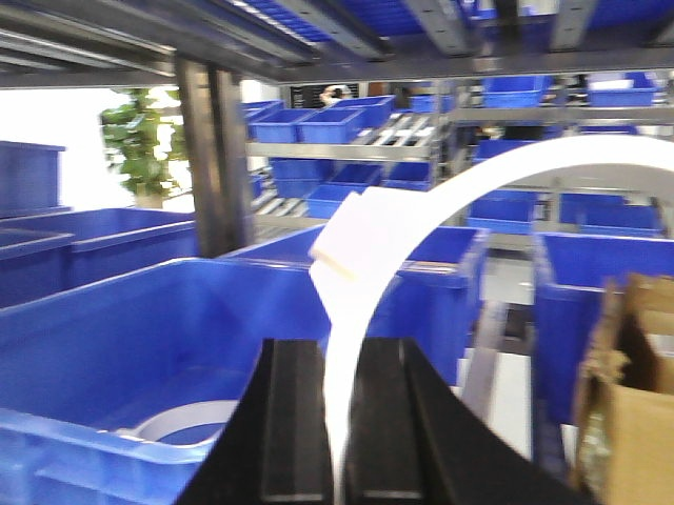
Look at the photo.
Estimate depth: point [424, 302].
648mm

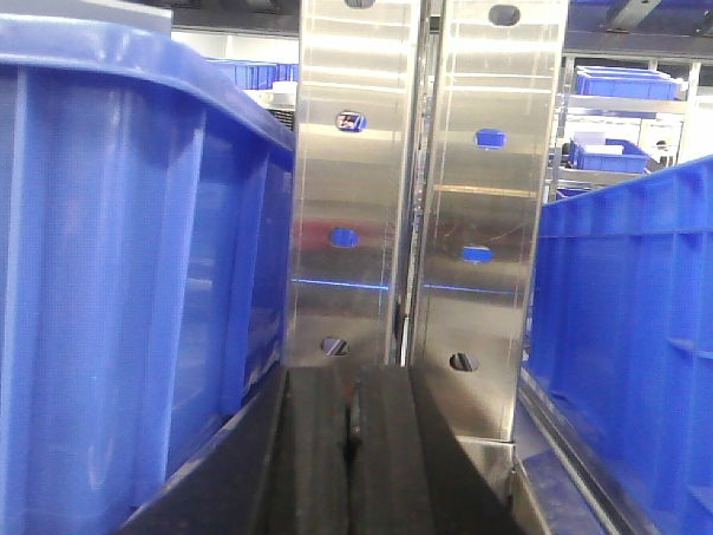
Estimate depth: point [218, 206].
259mm

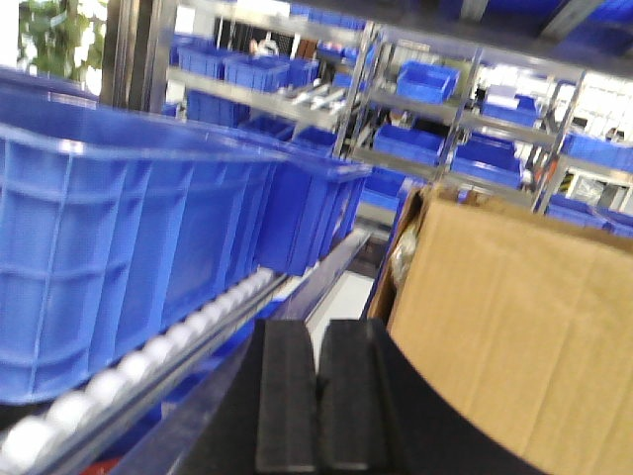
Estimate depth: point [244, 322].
611mm

